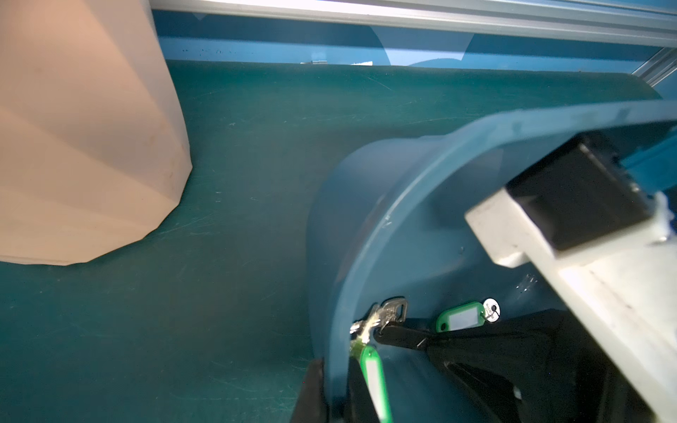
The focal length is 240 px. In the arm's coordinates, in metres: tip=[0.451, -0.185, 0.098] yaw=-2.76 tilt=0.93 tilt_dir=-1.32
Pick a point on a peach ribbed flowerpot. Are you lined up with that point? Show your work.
Peach ribbed flowerpot: pixel (84, 146)
Where the gripper would land if lowered vertically: (335, 354)
Gap right in the image ≈ -0.114 m
Gap up in the image ≈ 0.079 m
Image right, in the arm's axes = (cos(yaw), sin(yaw)) = (cos(-2.76), sin(-2.76)) = (-0.928, -0.372)
Image up, in the arm's axes = (-sin(yaw), cos(yaw)) = (0.372, -0.928)
Move = gap right × image right + gap up × image up = -0.114 × (-0.928, -0.372) + 0.079 × (0.372, -0.928) = (0.135, -0.031) m
New position = tip + move = (0.451, -0.185) + (0.135, -0.031) = (0.586, -0.216) m
Length of the move = √(0.135² + (-0.031)²) = 0.139 m
Lined up (within 0.02 m)? 0.139 ≥ 0.02, so no
